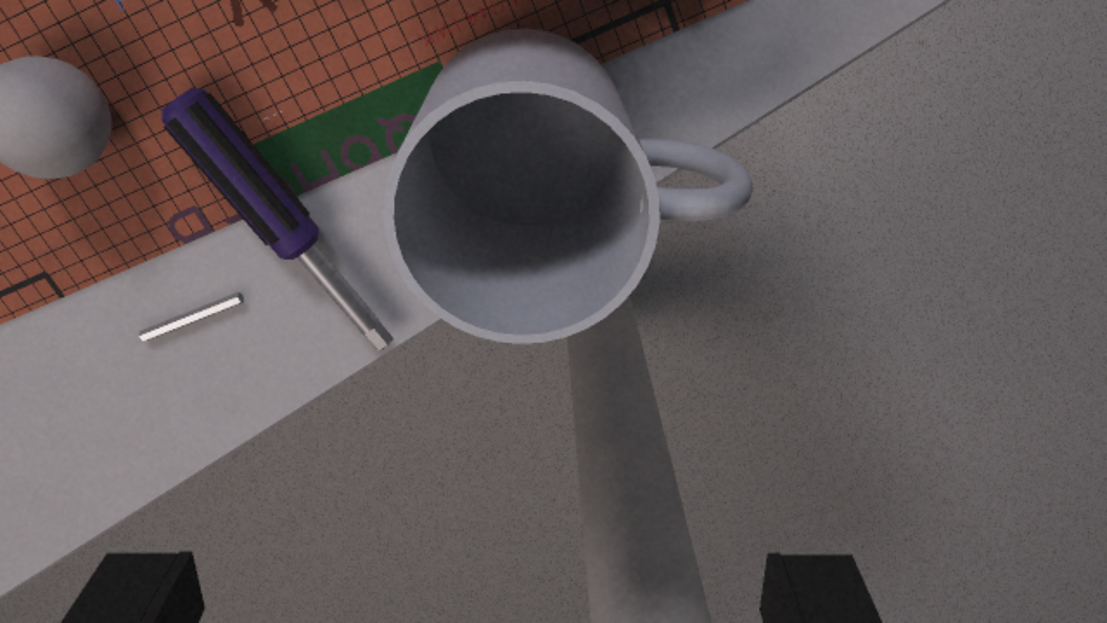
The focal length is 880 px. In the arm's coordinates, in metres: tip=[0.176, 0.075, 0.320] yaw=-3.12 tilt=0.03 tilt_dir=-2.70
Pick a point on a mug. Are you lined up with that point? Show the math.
Mug: pixel (535, 191)
Where the gripper would land: (512, 148)
Error right in the image ≈ 0.010 m
Error up in the image ≈ -0.017 m
Image right, in the arm's axes = (cos(yaw), sin(yaw)) = (cos(-3.12), sin(-3.12)) = (-1.000, -0.022)
Image up, in the arm's axes = (-sin(yaw), cos(yaw)) = (0.022, -1.000)
Move = error right × image right + error up × image up = 0.010 × (-1.000, -0.022) + (-0.017) × (0.022, -1.000) = (-0.010, 0.017) m
New position = tip + move = (0.176, 0.075) + (-0.010, 0.017) = (0.166, 0.092) m
Length of the move = √((-0.010)² + 0.017²) = 0.01972 m
Lined up (within 0.02 m)? 0.01972 < 0.02, so yes
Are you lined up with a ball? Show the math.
Ball: pixel (51, 118)
Where the gripper would land: (512, 148)
Error right in the image ≈ -0.156 m
Error up in the image ≈ 0.020 m
Image right, in the arm's axes = (cos(yaw), sin(yaw)) = (cos(-3.12), sin(-3.12)) = (-1.000, -0.022)
Image up, in the arm's axes = (-sin(yaw), cos(yaw)) = (0.022, -1.000)
Move = error right × image right + error up × image up = -0.156 × (-1.000, -0.022) + 0.020 × (0.022, -1.000) = (0.156, -0.017) m
New position = tip + move = (0.176, 0.075) + (0.156, -0.017) = (0.332, 0.058) m
Length of the move = √(0.156² + (-0.017)²) = 0.157 m
Lined up (within 0.02 m)? 0.157 ≥ 0.02, so no
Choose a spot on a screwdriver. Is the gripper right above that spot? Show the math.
Screwdriver: pixel (262, 198)
Where the gripper would land: (512, 148)
Error right in the image ≈ -0.094 m
Error up in the image ≈ -0.014 m
Image right, in the arm's axes = (cos(yaw), sin(yaw)) = (cos(-3.12), sin(-3.12)) = (-1.000, -0.022)
Image up, in the arm's axes = (-sin(yaw), cos(yaw)) = (0.022, -1.000)
Move = error right × image right + error up × image up = -0.094 × (-1.000, -0.022) + (-0.014) × (0.022, -1.000) = (0.094, 0.016) m
New position = tip + move = (0.176, 0.075) + (0.094, 0.016) = (0.270, 0.091) m
Length of the move = √(0.094² + 0.016²) = 0.095 m
Lined up (within 0.02 m)? 0.095 ≥ 0.02, so no
